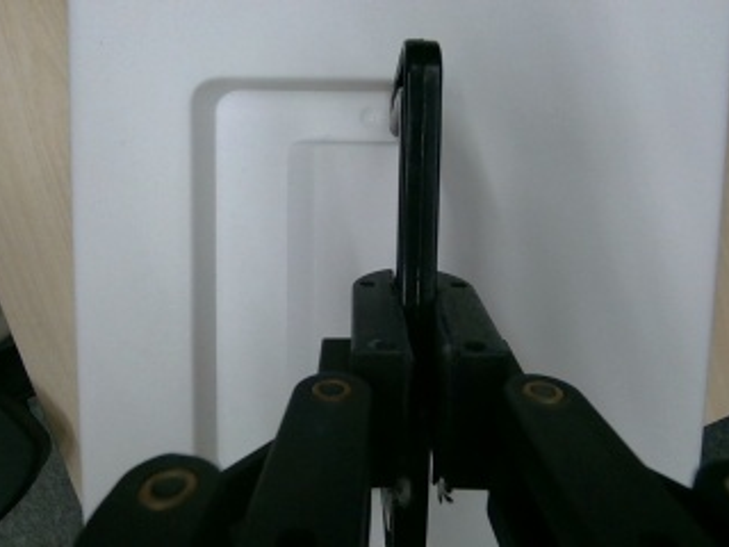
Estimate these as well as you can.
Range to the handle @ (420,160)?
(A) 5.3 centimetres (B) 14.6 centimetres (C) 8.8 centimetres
C
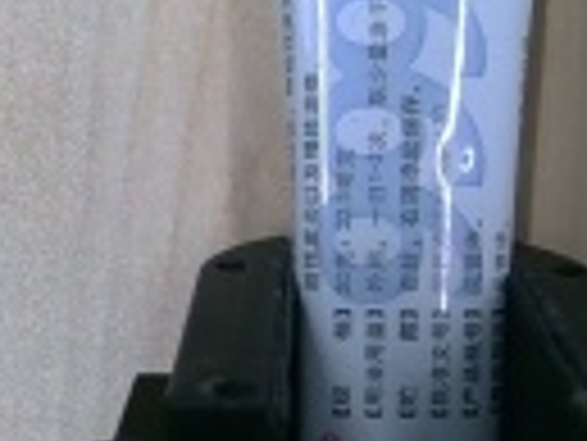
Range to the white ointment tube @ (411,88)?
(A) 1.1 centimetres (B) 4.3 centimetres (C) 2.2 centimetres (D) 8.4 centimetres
D
